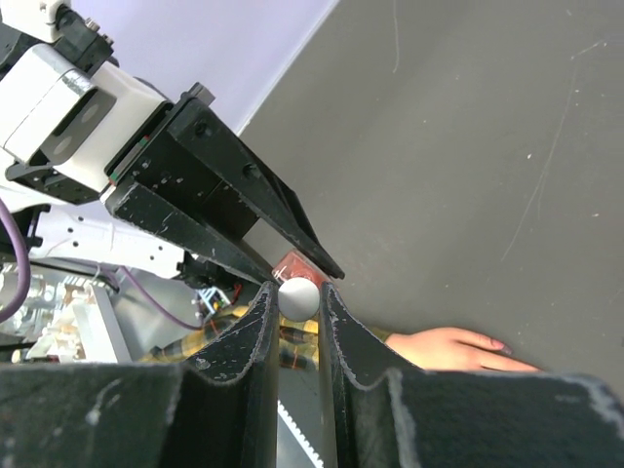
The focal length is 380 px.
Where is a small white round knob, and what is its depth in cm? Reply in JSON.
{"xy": [297, 294], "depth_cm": 13.2}
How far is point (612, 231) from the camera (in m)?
0.454
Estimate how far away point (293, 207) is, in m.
0.247
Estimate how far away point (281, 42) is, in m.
0.841
